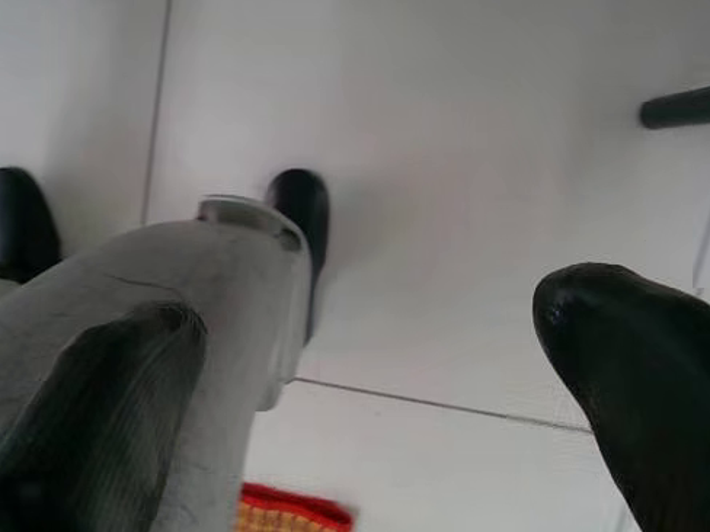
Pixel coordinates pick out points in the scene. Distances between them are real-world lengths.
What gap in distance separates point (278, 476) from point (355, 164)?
0.347 metres

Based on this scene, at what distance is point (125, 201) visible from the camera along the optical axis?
0.590 m

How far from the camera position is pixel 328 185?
58.0 centimetres

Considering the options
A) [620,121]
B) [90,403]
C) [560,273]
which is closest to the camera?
[90,403]

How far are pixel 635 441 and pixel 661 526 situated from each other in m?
0.010

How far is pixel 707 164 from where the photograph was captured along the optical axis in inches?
22.40

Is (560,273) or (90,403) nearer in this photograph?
(90,403)

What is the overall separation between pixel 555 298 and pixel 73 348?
7.3 centimetres

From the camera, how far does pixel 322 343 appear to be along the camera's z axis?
61.2 cm

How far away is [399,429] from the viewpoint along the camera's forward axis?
634 millimetres

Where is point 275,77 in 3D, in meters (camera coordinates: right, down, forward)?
(-0.077, -0.183, 0.565)

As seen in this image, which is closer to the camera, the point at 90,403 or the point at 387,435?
the point at 90,403

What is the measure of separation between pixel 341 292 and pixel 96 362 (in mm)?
532

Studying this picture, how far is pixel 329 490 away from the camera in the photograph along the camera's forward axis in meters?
0.651

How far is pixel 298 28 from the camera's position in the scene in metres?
0.554

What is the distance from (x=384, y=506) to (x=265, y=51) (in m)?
0.497

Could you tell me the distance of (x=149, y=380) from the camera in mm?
76

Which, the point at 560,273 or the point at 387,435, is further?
the point at 387,435

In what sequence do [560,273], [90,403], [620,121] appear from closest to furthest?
[90,403], [560,273], [620,121]

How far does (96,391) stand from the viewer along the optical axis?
67 millimetres

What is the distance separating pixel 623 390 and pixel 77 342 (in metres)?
0.075

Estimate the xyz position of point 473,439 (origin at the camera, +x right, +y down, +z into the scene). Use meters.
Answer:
(0.125, 0.184, 0.636)

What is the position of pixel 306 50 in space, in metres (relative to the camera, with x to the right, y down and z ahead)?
(-0.047, -0.207, 0.559)
